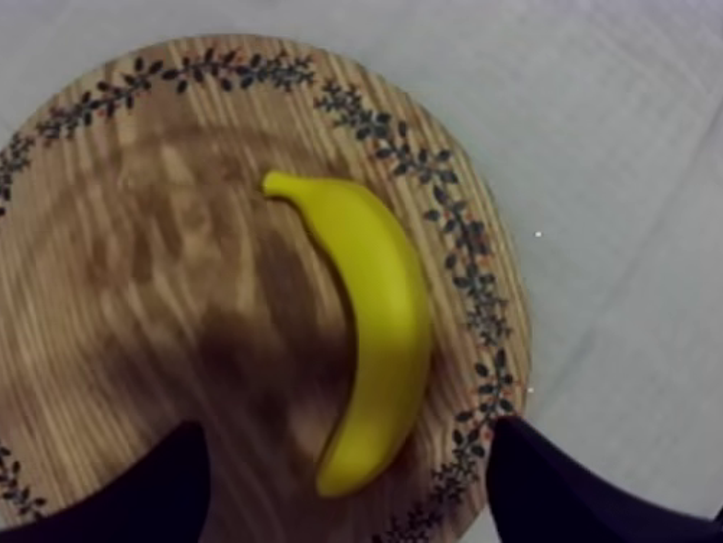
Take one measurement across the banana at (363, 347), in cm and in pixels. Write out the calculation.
Physical span ≈ 13.9 cm
Opposite edges: (334, 180), (385, 467)
Apparent span = √((385 − 334)² + (467 − 180)²) = 291 px
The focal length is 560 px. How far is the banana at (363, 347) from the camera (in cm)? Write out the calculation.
Depth = focal length × physical span / apparent span = 560 × 13.9 / 291 = 26.7 cm
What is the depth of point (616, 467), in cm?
26.5
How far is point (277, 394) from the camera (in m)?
0.28
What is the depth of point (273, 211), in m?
0.28
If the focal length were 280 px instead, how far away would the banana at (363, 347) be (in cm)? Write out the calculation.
Depth = focal length × physical span / apparent span = 280 × 13.9 / 291 = 13.4 cm
